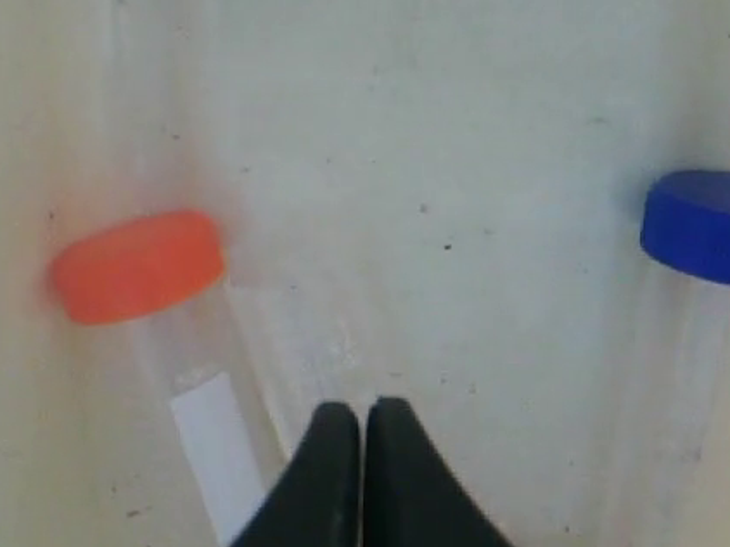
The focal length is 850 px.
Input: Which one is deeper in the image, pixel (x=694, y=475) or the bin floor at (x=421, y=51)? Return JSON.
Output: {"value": "pixel (x=694, y=475)"}
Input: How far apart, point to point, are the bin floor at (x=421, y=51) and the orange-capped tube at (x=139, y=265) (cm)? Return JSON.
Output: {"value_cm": 7.4}
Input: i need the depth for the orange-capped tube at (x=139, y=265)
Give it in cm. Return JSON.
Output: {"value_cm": 17.7}
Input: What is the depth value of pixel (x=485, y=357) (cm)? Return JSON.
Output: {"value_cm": 19.9}
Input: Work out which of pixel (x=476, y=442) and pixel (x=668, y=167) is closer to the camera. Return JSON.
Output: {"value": "pixel (x=668, y=167)"}
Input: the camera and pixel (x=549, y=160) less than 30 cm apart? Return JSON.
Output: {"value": true}
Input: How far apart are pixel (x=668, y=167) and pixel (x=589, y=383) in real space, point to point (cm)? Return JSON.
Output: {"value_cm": 5.3}
